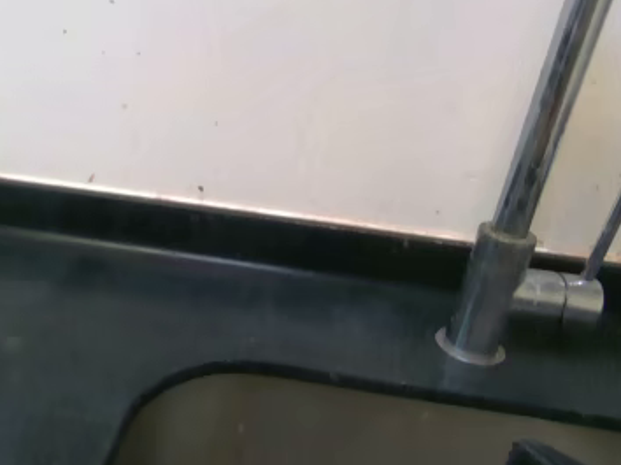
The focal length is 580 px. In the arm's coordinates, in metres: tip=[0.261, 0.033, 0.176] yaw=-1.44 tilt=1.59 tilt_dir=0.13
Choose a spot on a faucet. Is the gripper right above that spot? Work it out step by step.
Faucet: at (506, 288)
Spot straight below the gripper: below the picture
Error right in the picture ≈ 0.184 m
Error up in the picture ≈ 0.257 m
Picture right, in the arm's axes = (cos(yaw), sin(yaw)) = (cos(-1.44), sin(-1.44)) = (0.130, -0.991)
Picture up, in the arm's axes = (-sin(yaw), cos(yaw)) = (0.991, 0.130)
Move = error right × picture right + error up × picture up = 0.184 × (0.130, -0.991) + 0.257 × (0.991, 0.130) = (0.279, -0.149) m
New position = tip + move = (0.261, 0.033) + (0.279, -0.149) = (0.540, -0.116) m
Distance to move = √(0.279² + (-0.149)²) = 0.316 m
Lined up (within 0.02 m)? 0.316 ≥ 0.02, so no
